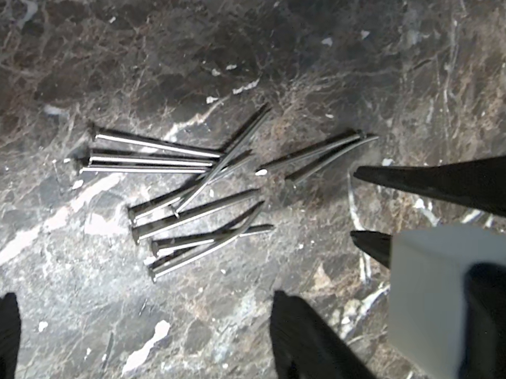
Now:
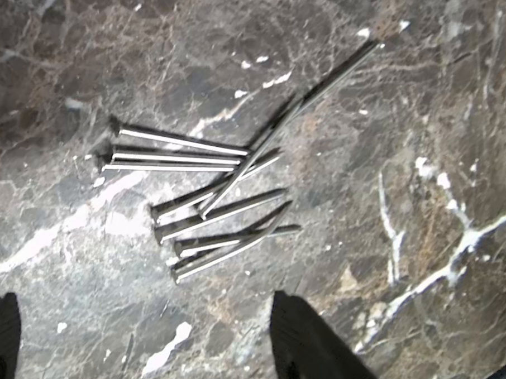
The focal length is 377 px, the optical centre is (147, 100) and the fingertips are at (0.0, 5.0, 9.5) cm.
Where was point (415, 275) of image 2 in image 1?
[387, 272]
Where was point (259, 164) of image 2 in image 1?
[231, 166]
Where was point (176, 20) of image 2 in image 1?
[148, 32]
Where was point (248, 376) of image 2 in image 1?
[226, 374]
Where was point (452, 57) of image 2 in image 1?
[412, 63]
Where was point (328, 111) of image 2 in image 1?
[296, 115]
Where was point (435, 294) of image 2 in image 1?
[407, 291]
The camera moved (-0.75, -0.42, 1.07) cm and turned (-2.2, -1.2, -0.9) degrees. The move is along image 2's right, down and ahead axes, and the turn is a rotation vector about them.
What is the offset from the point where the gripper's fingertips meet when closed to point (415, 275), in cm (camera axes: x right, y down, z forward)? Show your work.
In image 1: (387, 272)
Lens distortion: small
Corrected for the turn = (387, 272) rotated by (2.2, 1.2, 0.9) degrees = (391, 261)
Parallax in x = 391 - 415 = -24 px
Pixels from centre = 391 - 147 = 244 px
Depth = (focal length · move right - pixels from centre · move ahead) / parallax = (377 · (-0.75) - 244 · 1.07) / (-24) = (-282.75 - 261.08) / (-24) = -543.83 / (-24) = 22.7 cm
Right of the camera ≈ 16.2 cm
Down from the camera ≈ 9.9 cm
Offset = (right, down, depth) - fingertips = (16.2, 9.9, 22.7) - (0.0, 5.0, 9.5) = (16.2, 4.9, 13.2) cm
Between the fingers? no
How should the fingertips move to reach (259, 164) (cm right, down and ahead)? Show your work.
In image 1: (231, 166)
Lens distortion: small
Corrected for the turn = (231, 166) rotated by (2.2, 1.2, 0.9) degrees = (238, 153)
Parallax in x = 238 - 259 = -21 px
Pixels from centre = 238 - 147 = 91 px
Depth = (focal length · move right - pixels from centre · move ahead) / parallax = (377 · (-0.75) - 91 · 1.07) / (-21) = (-282.75 - 97.37) / (-21) = -380.12 / (-21) = 18.1 cm
Right of the camera ≈ 5.4 cm
Down from the camera ≈ 2.9 cm
Offset = (right, down, depth) - fingertips = (5.4, 2.9, 18.1) - (0.0, 5.0, 9.5) = (5.4, -2.1, 8.6) cm
Between the fingers? no
